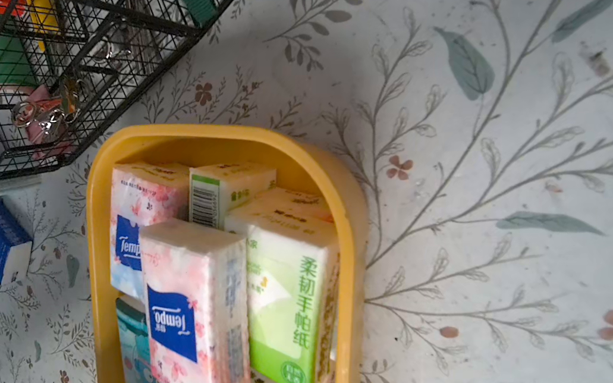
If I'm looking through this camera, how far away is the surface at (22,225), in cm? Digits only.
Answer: 37.7
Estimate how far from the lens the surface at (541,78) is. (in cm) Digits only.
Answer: 19.7
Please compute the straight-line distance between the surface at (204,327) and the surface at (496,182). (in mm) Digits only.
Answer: 147
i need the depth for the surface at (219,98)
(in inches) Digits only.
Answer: 10.2
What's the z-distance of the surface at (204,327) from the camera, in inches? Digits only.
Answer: 6.7
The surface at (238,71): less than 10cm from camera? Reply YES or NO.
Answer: NO
